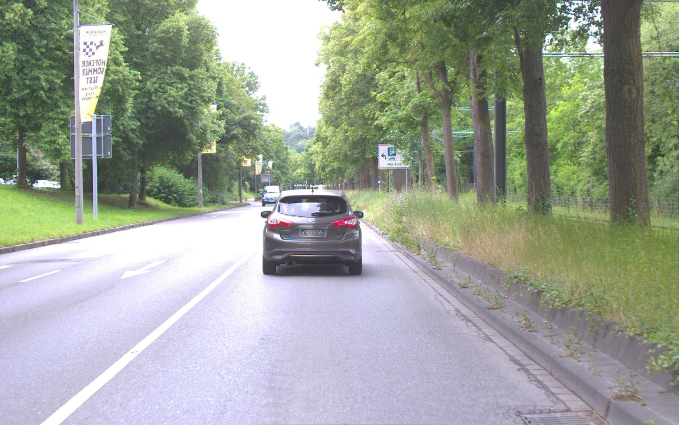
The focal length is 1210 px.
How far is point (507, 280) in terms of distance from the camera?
1611 cm

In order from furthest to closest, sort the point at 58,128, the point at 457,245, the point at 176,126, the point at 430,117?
the point at 176,126
the point at 58,128
the point at 430,117
the point at 457,245

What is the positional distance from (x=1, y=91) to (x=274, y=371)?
4987cm

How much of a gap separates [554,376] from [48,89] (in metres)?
49.9

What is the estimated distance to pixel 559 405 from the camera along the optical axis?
341 inches

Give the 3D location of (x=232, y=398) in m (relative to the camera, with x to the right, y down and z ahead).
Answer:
(-0.77, 1.40, 8.96)

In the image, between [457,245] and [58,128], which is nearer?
[457,245]

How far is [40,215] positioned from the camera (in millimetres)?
45769

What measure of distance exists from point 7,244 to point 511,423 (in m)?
25.0

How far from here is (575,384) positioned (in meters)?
9.34

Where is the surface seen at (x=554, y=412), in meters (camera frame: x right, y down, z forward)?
(1.52, 1.42, 8.47)

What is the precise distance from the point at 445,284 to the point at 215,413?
38.6ft

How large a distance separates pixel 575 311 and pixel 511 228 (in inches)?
292

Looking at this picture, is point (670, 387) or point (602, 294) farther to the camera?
point (602, 294)

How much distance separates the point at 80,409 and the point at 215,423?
1045mm

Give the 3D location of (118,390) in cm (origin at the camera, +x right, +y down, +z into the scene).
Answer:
(-169, 139, 935)

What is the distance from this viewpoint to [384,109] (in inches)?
2425

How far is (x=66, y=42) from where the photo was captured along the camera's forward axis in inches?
2270

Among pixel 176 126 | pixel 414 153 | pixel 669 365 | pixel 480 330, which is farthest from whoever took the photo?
pixel 176 126

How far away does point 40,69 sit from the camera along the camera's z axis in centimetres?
5726

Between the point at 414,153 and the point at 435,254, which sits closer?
the point at 435,254

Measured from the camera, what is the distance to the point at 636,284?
36.1 feet

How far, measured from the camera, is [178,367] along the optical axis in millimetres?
10462
